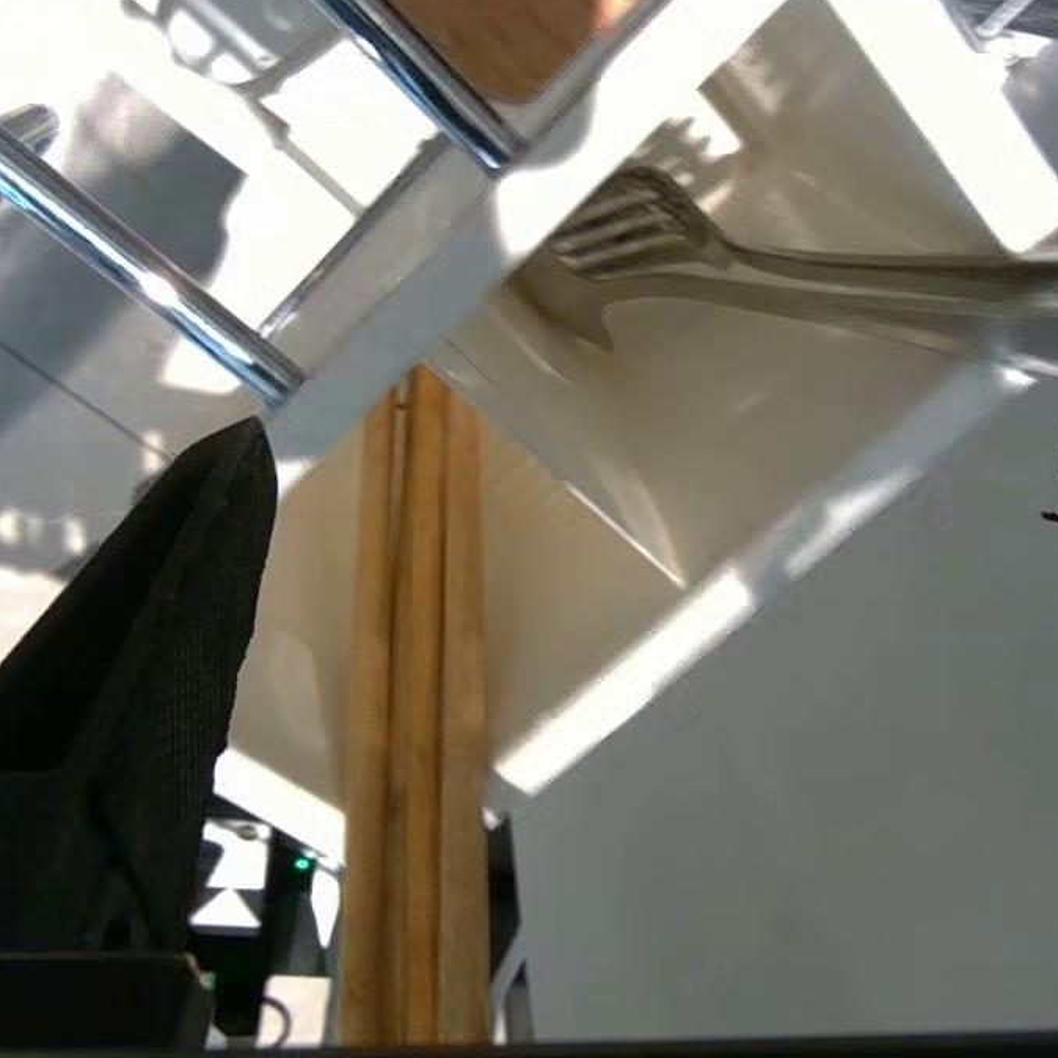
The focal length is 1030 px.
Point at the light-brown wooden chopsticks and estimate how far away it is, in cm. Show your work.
Location: (413, 713)
Edge pixels: (349, 707), (487, 707)
Apparent span = 487 - 349 = 138 px
Physical span ≈ 2.5 cm
Distance = focal length · physical span / apparent span = 1030 · 2.5 / 138 = 18.7 cm
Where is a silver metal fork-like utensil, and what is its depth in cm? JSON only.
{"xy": [1008, 297], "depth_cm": 15.3}
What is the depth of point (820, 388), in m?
0.18
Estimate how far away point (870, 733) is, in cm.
20.3
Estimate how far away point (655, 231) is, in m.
0.24
